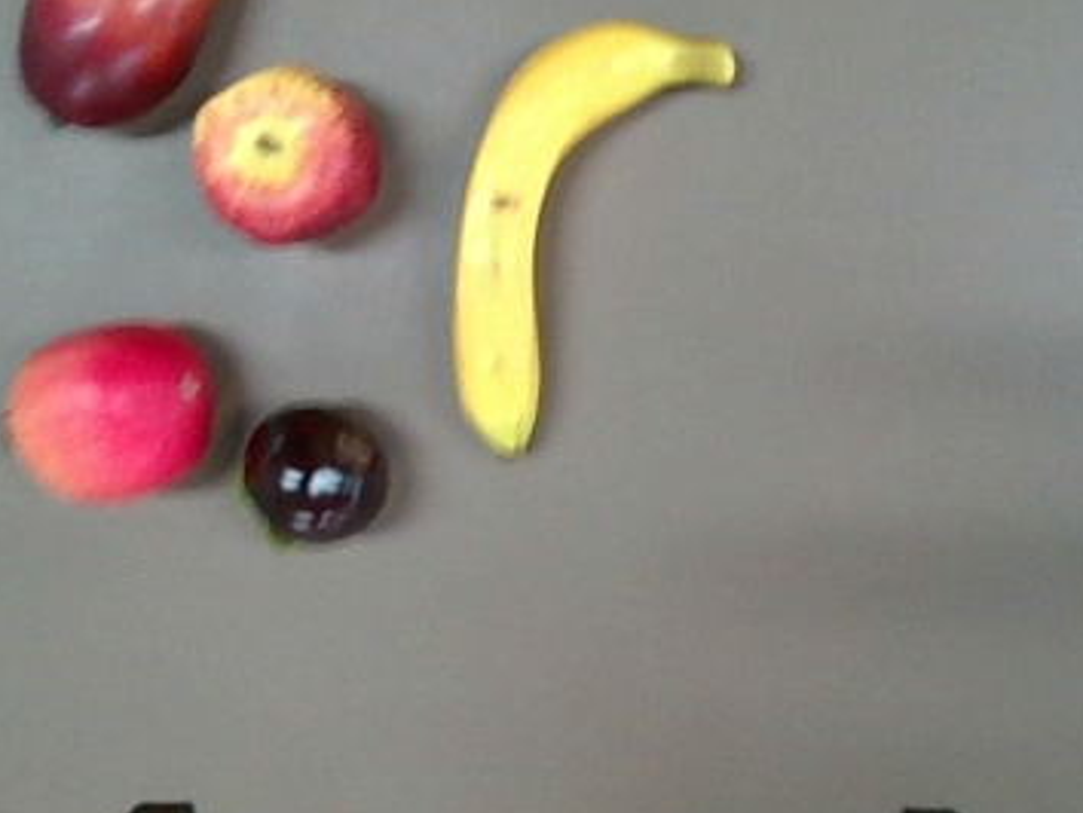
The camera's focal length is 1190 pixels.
Question: With y measured downward from the top of the image, whose center has the lower y number, the apple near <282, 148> or the dark round fruit near <316, 463>?
[1] the dark round fruit
[2] the apple
Answer: 2

Question: Compared with the banana, does the dark round fruit near <316, 463> have more room between it and the photo's top edge?
[1] yes
[2] no
Answer: 1

Question: Which direction, as seen by the camera, would carry the dark round fruit near <316, 463> away from the banana rather than toward it: left or right?
[1] right
[2] left
Answer: 2

Question: Which side of the image centre is crowded by the dark round fruit near <316, 463>, left or right?
[1] left
[2] right
Answer: 1

Question: If I poke the apple on its left side, will it slide toward the centre of the photo?
[1] no
[2] yes
Answer: 2

Question: A horizontal scan of the image sees the banana before the apple. At which edge, left or right, does the scan finish?
[1] right
[2] left
Answer: 2

